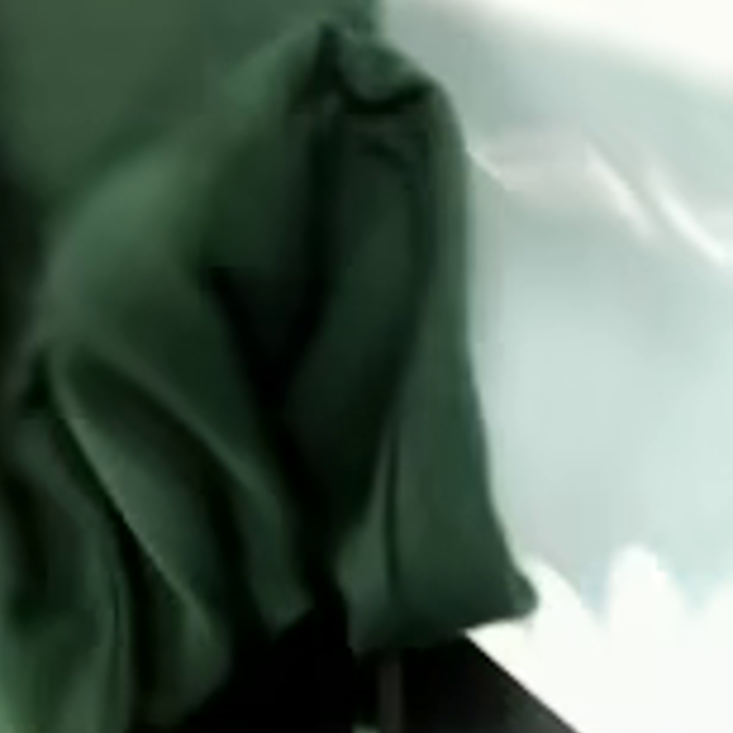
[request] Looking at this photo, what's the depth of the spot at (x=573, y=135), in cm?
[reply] Approx. 16.6 cm
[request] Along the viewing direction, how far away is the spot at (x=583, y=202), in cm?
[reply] Approx. 17.0 cm
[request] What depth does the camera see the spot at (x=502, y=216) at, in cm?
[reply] Approx. 18.1 cm
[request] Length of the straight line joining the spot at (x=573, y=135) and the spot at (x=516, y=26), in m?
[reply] Approx. 0.018 m
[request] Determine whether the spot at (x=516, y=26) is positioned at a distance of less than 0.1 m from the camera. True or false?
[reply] False
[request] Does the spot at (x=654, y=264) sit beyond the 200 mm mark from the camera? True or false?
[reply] False
